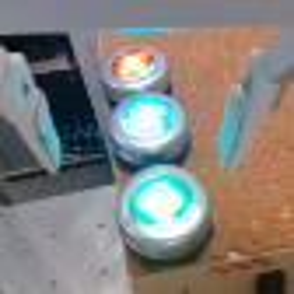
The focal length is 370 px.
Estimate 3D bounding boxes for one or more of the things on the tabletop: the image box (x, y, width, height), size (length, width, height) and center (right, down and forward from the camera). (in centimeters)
1. round silver push light: [119, 164, 95, 95], [6.4, 6.4, 3.8], [1.5, 5.0, 26.8] cm
2. round silver push light: [108, 91, 81, 73], [6.4, 5.7, 4.4], [0.2, -0.9, 31.4] cm

